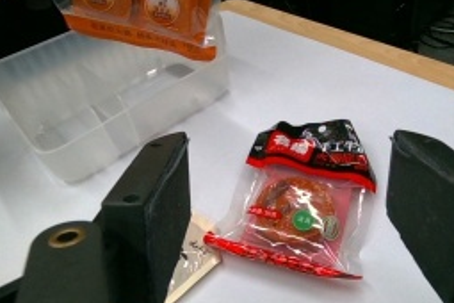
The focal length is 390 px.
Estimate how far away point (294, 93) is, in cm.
44.9
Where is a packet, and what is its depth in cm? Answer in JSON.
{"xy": [291, 225], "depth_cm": 28.4}
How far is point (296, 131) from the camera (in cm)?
37.1
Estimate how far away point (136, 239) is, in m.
0.068
